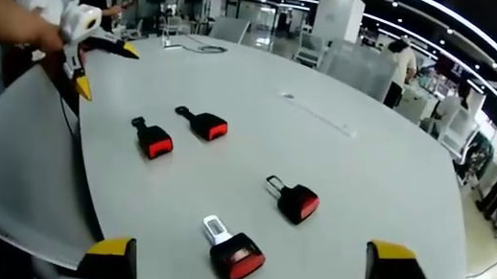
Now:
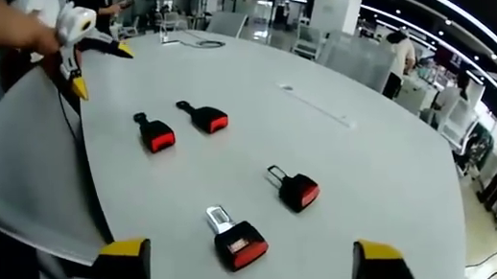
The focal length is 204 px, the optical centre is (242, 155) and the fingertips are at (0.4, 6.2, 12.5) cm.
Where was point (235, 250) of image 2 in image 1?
[232, 262]
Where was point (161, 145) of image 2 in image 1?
[158, 151]
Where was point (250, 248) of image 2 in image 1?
[247, 261]
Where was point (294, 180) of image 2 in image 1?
[293, 191]
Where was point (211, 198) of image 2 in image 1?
[208, 208]
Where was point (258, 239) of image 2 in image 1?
[255, 251]
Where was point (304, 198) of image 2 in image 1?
[304, 210]
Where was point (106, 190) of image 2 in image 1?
[102, 196]
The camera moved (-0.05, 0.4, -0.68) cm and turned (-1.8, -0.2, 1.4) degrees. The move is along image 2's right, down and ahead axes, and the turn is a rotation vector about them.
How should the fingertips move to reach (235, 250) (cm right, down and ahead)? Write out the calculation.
Same point in image 1: (232, 262)
Lens distortion: too large to triangulate
Depth by eye ≈ 20.1 cm
Right of the camera ≈ -0.7 cm
Down from the camera ≈ 10.3 cm
Offset = (right, down, depth) - fingertips = (-0.7, 10.3, 20.1) - (0.4, 6.2, 12.5) = (-1.1, 4.1, 7.6) cm
Would closing now pinch that exact spot? no
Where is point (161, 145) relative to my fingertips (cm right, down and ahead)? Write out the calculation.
Same point in image 1: (158, 151)
Lens distortion: small
With the camera's turn undone = (158, 151) rotated by (1.8, 0.2, -1.4) degrees = (159, 147)
Shift in x = 159 - 161 = -2 px, too small to triangulate
Depth by eye ≈ 33.5 cm
Right of the camera ≈ -14.0 cm
Down from the camera ≈ -1.7 cm
Offset = (right, down, depth) - fingertips = (-14.0, -1.7, 33.5) - (0.4, 6.2, 12.5) = (-14.4, -7.9, 21.0) cm
Would closing now pinch that exact spot? no
